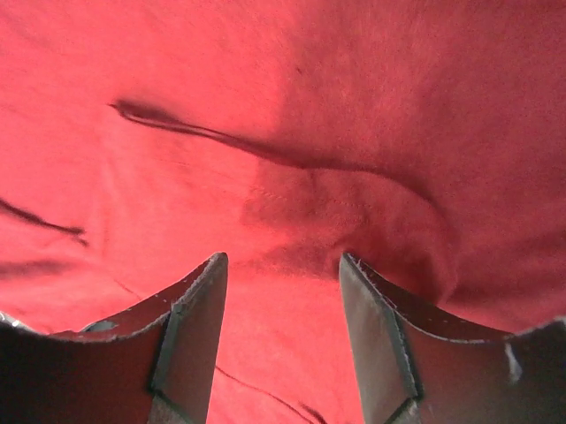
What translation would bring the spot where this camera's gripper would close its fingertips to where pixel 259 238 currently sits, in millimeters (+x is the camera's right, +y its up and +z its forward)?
(-12, 8, 26)

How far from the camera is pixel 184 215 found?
18.6cm

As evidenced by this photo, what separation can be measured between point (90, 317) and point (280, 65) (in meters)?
0.22

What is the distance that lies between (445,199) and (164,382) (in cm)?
11.4

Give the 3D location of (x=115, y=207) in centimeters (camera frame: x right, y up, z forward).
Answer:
(-10.1, 0.5, 20.2)

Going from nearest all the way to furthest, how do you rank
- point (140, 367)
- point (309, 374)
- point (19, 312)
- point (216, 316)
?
point (140, 367) → point (216, 316) → point (309, 374) → point (19, 312)

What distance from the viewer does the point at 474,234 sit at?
5.30 inches

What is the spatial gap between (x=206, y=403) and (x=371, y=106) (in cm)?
11.9

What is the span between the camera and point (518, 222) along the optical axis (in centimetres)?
12.8

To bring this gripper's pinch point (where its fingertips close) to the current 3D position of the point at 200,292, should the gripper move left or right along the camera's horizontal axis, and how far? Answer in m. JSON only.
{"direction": "left", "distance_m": 0.024}

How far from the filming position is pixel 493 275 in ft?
0.45

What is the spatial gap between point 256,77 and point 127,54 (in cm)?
6.5

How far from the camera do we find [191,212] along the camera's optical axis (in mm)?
183

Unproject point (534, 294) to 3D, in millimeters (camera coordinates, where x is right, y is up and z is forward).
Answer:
(97, -31, 135)

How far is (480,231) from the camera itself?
0.437ft

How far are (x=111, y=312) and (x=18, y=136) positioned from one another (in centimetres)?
12.6

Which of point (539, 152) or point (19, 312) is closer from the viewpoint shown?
point (539, 152)

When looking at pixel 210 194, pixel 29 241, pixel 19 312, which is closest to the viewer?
pixel 210 194

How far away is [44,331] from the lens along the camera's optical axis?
0.950ft

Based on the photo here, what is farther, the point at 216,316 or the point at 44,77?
the point at 44,77

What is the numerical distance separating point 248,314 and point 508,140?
154mm

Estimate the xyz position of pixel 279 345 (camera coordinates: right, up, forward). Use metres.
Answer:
(-0.004, -0.077, 0.205)

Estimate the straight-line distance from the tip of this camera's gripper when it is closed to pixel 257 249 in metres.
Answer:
0.03

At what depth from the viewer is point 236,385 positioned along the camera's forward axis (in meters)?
0.23

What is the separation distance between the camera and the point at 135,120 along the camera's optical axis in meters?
0.17

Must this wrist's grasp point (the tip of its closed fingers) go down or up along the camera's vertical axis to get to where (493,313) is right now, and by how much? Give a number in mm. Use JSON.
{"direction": "down", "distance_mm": 21}

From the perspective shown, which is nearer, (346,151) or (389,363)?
(389,363)
